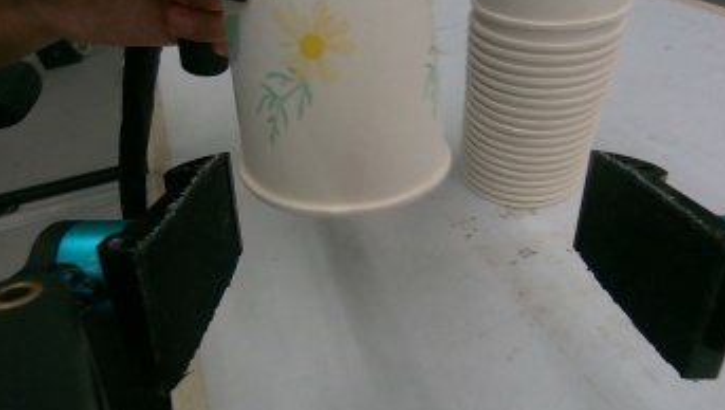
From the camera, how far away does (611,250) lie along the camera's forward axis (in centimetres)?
9.6

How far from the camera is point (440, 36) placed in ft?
1.44

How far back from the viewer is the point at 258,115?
0.408 feet

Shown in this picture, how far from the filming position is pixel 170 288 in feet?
0.26

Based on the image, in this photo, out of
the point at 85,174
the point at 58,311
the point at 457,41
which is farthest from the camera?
the point at 85,174

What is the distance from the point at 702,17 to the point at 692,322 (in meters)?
0.48

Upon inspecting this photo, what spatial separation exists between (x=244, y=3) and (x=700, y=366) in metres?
0.12

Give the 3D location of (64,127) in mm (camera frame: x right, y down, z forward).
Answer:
(-1152, -299, 1788)

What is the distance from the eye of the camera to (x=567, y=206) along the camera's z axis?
0.828 ft

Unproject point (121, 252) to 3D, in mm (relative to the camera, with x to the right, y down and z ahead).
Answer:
(-36, 7, 69)

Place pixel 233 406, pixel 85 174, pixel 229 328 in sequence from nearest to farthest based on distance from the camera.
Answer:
pixel 233 406, pixel 229 328, pixel 85 174

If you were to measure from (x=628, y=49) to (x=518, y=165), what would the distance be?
9.23 inches

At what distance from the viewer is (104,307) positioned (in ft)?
0.24

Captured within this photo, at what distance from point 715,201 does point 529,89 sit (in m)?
0.13

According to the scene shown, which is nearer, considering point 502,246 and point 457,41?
point 502,246

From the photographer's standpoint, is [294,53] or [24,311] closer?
[24,311]

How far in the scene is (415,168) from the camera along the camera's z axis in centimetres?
13.0

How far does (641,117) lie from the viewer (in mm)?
309

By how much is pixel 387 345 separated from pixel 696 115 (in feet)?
0.88

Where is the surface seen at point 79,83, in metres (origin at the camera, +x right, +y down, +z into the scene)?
(-1.273, -0.548, 2.078)

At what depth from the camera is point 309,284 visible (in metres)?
0.23

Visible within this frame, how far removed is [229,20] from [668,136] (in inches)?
11.37

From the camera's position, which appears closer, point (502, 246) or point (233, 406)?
point (233, 406)
